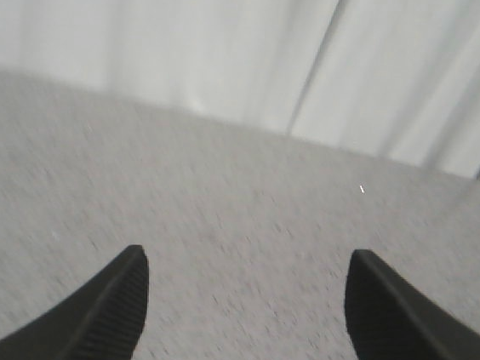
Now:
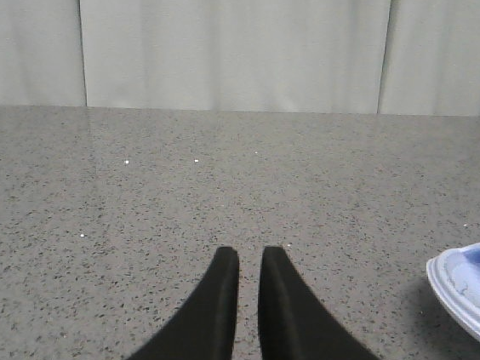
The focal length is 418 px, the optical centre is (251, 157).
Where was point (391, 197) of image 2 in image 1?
[281, 269]
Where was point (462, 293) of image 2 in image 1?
out of view
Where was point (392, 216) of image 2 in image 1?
[278, 302]
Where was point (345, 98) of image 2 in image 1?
[258, 110]
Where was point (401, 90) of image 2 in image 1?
[315, 116]
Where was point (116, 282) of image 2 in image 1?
out of view
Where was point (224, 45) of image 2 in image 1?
[134, 19]
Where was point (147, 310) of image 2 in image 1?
out of view
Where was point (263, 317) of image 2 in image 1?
on the gripper
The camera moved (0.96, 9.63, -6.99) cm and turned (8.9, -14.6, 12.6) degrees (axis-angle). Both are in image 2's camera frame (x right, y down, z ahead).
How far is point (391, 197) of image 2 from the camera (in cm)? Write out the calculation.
Same point in image 1: (281, 269)
Lens distortion: small
With the camera's turn undone = (281, 269) rotated by (-8.9, 14.6, -12.6) degrees = (432, 328)
Parallax in y = 328 - 197 = 131 px
Pixels from centre = 328 - 157 = 171 px
Depth = (focal length × move down - pixels from centre × move ahead) / parallax = (418 × 9.63 - 171 × (-6.99)) / 131 = (4025.34 - (-1195.29)) / 131 = 5220.63 / 131 = 39.9 cm
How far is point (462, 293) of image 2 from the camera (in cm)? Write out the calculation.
Same point in image 1: out of view, so can't triangulate
Estimated depth ≈ 22.5 cm
